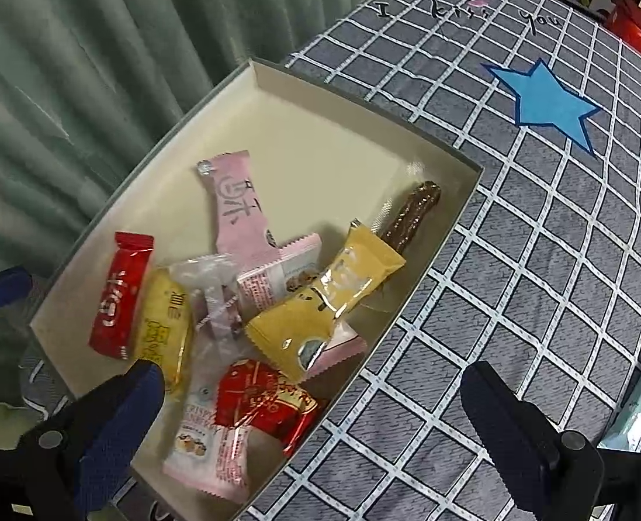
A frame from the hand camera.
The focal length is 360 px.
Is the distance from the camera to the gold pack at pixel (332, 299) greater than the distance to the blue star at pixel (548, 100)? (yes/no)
No.
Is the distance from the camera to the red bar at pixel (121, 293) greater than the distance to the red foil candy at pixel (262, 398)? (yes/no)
Yes.
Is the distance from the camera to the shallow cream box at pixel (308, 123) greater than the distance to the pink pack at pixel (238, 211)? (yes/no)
Yes.
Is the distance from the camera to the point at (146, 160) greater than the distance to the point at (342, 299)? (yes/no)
Yes.
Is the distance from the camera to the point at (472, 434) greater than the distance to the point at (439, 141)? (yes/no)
No.
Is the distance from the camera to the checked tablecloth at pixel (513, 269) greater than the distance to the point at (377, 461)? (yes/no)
Yes.
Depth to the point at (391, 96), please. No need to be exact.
Approx. 27 centimeters.
